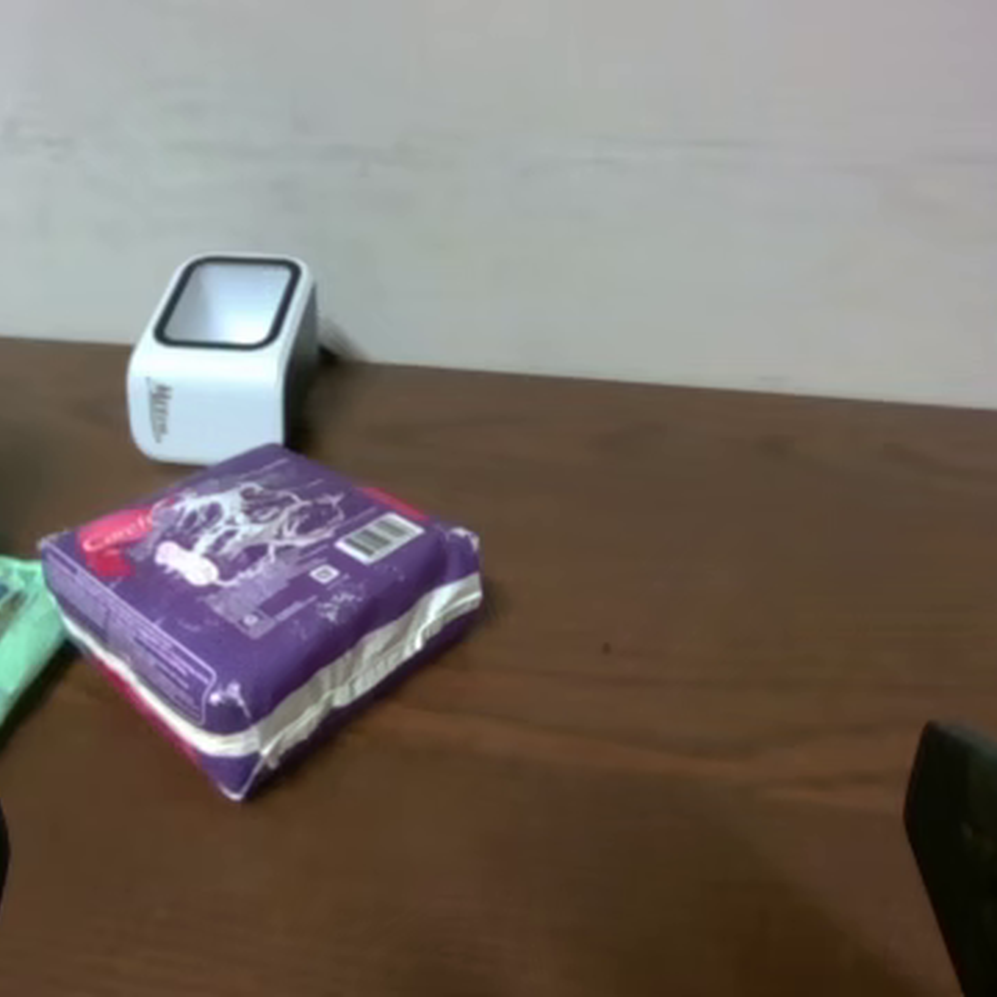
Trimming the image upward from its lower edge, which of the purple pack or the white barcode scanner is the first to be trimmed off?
the purple pack
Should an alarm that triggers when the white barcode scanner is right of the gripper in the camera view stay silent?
yes
